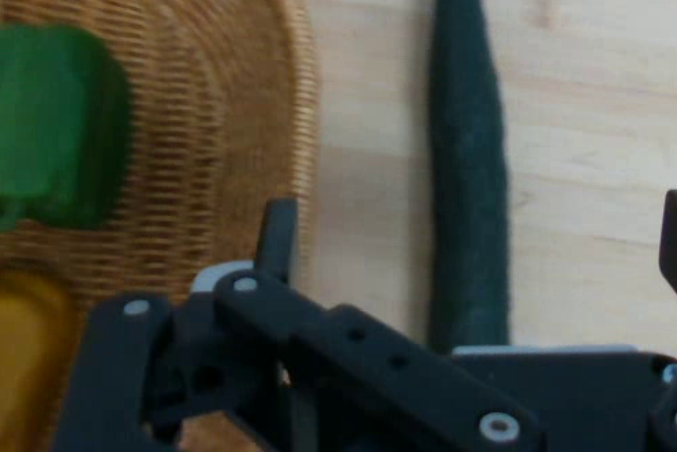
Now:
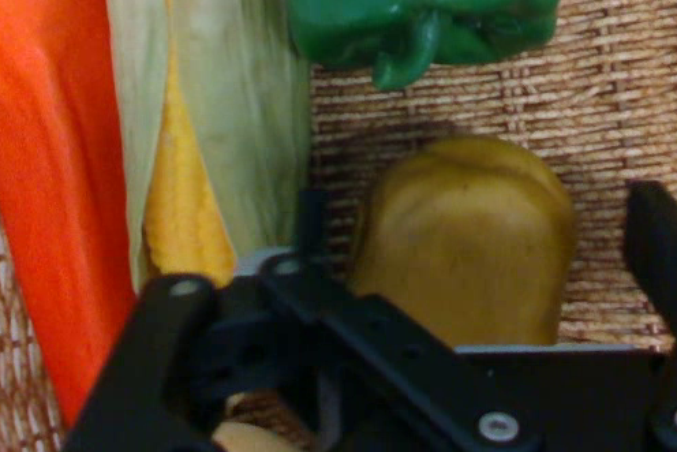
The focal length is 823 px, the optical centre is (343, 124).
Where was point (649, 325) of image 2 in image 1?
hidden
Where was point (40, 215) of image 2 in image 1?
out of view
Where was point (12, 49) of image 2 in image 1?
out of view
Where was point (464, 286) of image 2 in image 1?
out of view
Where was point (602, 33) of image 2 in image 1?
[152, 222]
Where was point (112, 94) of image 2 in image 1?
out of view
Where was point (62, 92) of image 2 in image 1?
out of view
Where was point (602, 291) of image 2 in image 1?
hidden
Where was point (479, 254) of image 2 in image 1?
out of view
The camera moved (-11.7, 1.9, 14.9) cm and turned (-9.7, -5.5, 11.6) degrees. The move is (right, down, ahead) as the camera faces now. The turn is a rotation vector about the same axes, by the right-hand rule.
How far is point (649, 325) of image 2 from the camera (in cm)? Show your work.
Match in image 1: hidden, so can't triangulate
Estimated depth: about 22.4 cm
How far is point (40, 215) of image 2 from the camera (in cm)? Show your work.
Match in image 1: out of view, so can't triangulate
Estimated depth: about 20.8 cm
